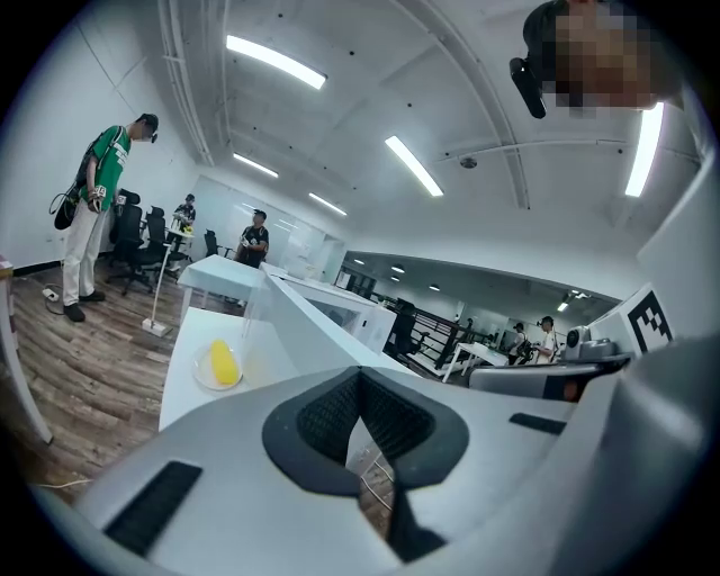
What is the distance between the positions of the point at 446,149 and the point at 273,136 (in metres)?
4.049

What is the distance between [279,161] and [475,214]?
5252 millimetres

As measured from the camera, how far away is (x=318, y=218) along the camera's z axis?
5.444 metres

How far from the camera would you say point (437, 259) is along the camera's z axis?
11.084 ft

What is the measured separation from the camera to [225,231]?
389.3cm

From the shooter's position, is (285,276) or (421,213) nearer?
(285,276)

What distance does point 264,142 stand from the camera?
10.690ft

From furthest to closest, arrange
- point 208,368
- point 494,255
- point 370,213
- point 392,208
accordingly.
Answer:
point 370,213 > point 392,208 > point 494,255 > point 208,368

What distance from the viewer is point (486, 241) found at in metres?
2.665

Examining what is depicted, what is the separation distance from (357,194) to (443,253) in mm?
3347

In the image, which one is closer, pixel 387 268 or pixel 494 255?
pixel 494 255

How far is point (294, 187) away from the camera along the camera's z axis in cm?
475.3

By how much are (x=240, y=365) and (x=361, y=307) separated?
0.395 m

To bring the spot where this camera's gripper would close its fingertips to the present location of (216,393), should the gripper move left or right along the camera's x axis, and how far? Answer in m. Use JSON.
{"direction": "left", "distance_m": 0.301}

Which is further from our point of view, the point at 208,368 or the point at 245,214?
the point at 245,214

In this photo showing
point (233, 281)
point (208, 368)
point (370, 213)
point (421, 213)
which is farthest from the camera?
point (370, 213)

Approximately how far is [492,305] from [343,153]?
18.647 ft

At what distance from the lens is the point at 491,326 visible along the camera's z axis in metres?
4.455

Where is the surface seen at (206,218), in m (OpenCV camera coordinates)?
(-4.122, -1.795, 3.521)

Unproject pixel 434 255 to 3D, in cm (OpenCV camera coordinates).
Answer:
(163.9, -62.0, 342.9)

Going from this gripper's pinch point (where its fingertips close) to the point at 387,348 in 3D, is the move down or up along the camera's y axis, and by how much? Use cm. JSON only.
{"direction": "down", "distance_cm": 91.2}

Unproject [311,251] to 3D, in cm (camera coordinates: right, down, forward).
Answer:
(-157.9, -111.7, 549.9)

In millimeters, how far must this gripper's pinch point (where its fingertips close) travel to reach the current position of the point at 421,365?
3517

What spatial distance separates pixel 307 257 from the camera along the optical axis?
5.465 metres

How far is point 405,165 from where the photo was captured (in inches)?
119.61

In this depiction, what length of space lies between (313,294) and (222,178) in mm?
5685

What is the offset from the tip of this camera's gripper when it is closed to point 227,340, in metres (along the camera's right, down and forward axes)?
(-0.434, 0.129, 0.350)
